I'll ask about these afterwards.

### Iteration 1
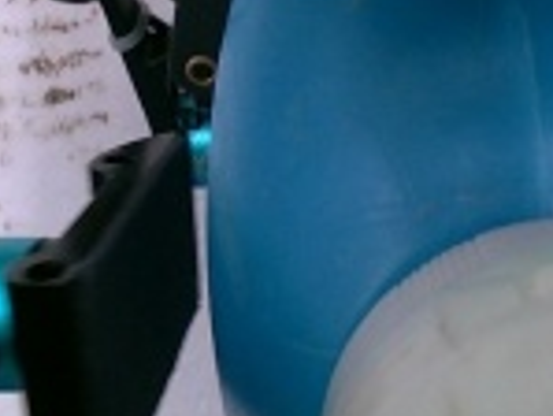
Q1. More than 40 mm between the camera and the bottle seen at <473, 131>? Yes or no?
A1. Yes.

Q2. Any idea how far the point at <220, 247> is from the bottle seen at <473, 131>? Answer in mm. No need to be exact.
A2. 29


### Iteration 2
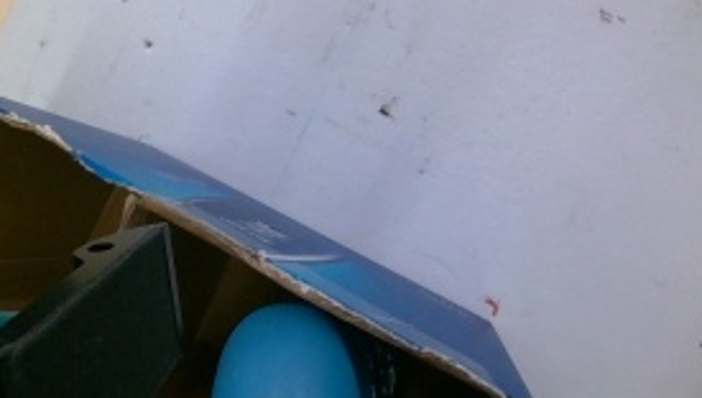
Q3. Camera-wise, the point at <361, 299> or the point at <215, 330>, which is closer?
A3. point at <361, 299>

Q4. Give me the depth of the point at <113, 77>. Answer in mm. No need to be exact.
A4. 365

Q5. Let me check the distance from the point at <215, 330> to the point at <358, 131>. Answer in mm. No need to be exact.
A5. 152

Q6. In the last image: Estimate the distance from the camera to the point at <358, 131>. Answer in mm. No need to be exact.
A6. 344

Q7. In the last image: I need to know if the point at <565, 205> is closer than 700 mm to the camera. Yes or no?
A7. Yes.

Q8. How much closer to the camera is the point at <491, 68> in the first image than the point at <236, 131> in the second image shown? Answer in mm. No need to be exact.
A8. 280

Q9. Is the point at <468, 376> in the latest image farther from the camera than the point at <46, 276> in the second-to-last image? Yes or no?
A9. Yes.

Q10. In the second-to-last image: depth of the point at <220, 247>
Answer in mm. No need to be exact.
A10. 86

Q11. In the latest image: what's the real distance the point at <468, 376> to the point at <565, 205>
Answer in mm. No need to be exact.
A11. 189

